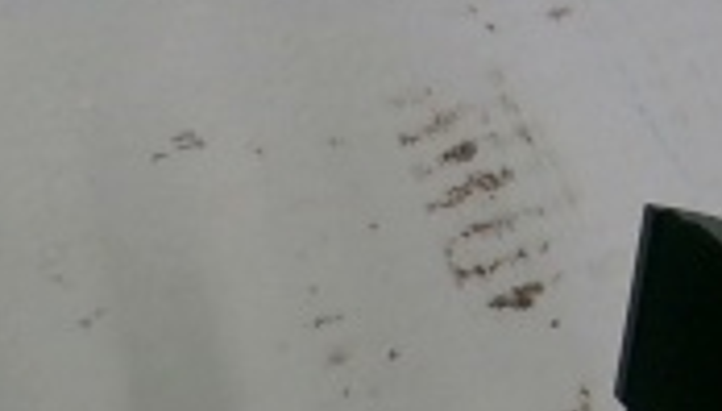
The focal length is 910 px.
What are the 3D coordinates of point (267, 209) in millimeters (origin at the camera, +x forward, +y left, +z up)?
(258, 27, -1)

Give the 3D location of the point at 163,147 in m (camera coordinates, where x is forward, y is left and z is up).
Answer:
(0.257, 0.057, 0.017)

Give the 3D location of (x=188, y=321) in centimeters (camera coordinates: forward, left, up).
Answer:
(24.3, 4.7, -3.2)

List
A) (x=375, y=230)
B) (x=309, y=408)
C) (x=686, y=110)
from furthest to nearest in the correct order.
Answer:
(x=686, y=110), (x=375, y=230), (x=309, y=408)

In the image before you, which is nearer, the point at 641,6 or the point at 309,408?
the point at 309,408

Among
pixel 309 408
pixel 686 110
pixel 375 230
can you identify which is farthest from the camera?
pixel 686 110

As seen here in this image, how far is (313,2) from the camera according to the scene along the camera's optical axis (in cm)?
28.3

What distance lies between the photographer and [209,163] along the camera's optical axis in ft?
0.848

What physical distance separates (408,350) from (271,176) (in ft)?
0.203

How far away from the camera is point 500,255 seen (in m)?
0.268

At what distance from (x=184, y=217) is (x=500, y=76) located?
0.106 meters

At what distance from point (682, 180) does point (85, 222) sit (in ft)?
0.574

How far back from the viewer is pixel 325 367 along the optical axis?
9.71 inches

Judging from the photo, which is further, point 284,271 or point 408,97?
point 408,97

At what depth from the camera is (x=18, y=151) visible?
0.247 metres

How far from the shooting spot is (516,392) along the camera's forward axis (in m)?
0.256

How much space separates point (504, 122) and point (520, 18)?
3.7 cm

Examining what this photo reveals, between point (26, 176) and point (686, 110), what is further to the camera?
point (686, 110)

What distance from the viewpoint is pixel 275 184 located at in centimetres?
26.1

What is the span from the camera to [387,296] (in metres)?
0.257

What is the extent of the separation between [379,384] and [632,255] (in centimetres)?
8.4

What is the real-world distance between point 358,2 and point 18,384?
15.4 cm

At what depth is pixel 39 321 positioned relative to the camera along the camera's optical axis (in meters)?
0.233
